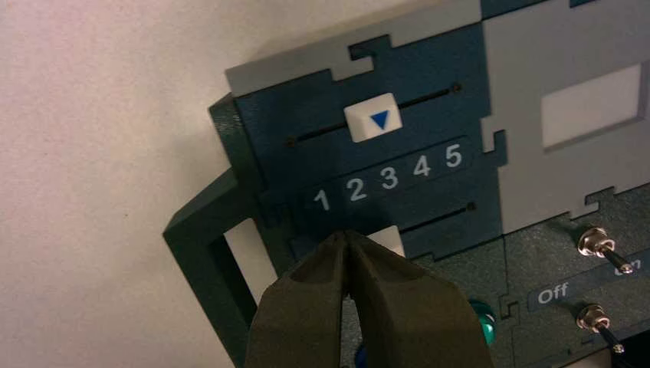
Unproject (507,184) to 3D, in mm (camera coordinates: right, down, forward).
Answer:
(84, -1, 153)

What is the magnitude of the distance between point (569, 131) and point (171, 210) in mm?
227

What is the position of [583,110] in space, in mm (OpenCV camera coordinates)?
(116, -34, 147)

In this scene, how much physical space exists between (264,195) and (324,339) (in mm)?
75

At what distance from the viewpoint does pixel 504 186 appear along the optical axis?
153 mm

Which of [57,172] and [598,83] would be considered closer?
[598,83]

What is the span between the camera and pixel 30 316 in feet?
0.746

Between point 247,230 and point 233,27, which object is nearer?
point 233,27

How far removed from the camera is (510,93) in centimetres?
13.8

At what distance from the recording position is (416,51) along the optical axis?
0.411 ft

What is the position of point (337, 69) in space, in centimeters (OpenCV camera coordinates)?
(0.5, -4.3, 12.2)

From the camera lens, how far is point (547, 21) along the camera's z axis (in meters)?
0.131

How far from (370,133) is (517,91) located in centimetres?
7.1

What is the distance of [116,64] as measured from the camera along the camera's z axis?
0.185 m

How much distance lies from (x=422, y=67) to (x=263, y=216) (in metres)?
0.087

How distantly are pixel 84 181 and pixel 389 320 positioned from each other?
0.208m

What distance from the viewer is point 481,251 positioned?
6.40 inches

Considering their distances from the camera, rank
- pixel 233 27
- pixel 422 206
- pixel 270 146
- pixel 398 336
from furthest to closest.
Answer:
pixel 233 27
pixel 422 206
pixel 270 146
pixel 398 336

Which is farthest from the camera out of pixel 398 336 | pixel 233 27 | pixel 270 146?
pixel 233 27

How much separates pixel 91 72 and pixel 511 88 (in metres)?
0.215

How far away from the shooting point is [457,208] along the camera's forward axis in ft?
0.499

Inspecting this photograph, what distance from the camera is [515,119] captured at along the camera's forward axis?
5.61 inches

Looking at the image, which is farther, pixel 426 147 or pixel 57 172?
pixel 57 172
